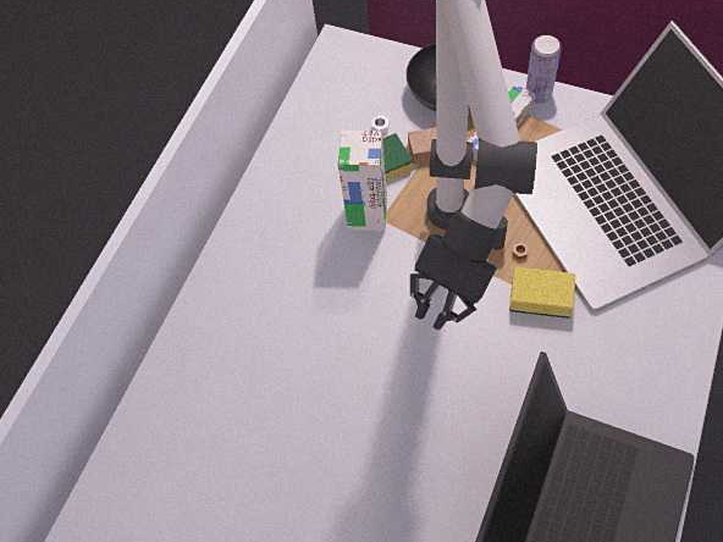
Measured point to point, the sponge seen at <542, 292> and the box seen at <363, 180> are 35 cm apart.
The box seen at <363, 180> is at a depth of 138 cm.
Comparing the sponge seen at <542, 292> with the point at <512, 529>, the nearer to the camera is the point at <512, 529>.
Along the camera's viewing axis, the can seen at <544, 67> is 154 cm out.
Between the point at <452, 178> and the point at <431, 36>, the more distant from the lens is the point at <431, 36>.
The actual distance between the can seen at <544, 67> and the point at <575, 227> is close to 31 cm.
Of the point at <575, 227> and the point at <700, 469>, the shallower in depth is the point at <575, 227>.
